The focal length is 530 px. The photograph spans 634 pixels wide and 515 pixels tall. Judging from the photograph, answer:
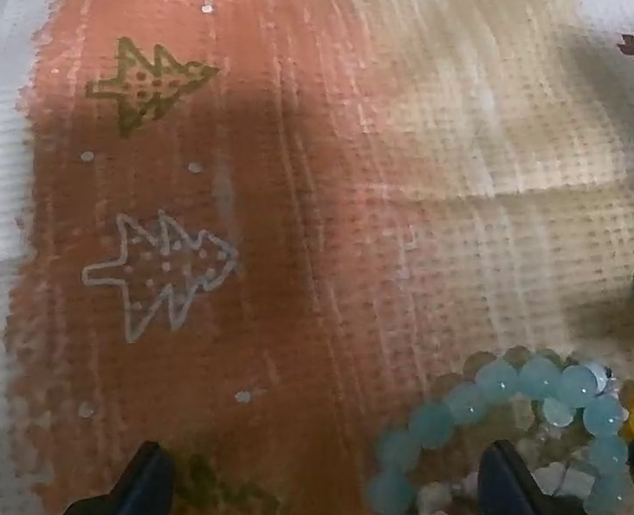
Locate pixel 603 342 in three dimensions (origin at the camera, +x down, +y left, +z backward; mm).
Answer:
(23, -83, -138)

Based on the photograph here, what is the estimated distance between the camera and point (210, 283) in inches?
5.42

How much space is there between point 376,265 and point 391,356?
0.03 meters

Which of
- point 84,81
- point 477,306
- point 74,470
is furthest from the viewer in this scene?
point 84,81

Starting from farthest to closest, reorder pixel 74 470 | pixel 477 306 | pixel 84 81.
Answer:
pixel 84 81
pixel 477 306
pixel 74 470

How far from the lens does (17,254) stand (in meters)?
0.14

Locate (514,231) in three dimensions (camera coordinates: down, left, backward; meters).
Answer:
(-0.009, -0.058, -0.149)

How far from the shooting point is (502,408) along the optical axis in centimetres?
12.8

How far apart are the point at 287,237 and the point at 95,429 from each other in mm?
71

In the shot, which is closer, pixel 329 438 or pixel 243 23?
pixel 329 438

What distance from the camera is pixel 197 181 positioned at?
0.489 feet

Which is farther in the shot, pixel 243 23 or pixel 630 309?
pixel 243 23

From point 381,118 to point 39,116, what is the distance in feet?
0.36

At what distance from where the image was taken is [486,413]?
12.8 cm

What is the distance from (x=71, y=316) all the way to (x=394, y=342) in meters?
0.09

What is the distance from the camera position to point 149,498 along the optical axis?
9.4cm

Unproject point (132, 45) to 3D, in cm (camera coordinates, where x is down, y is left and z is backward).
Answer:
(-7.5, 6.3, -16.7)

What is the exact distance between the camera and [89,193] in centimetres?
14.5

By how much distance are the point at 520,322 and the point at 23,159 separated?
0.16 meters

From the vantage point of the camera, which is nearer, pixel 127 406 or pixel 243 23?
pixel 127 406

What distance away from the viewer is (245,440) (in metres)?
0.12

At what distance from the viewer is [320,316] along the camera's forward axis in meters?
0.14

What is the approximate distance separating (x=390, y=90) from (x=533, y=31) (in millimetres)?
70
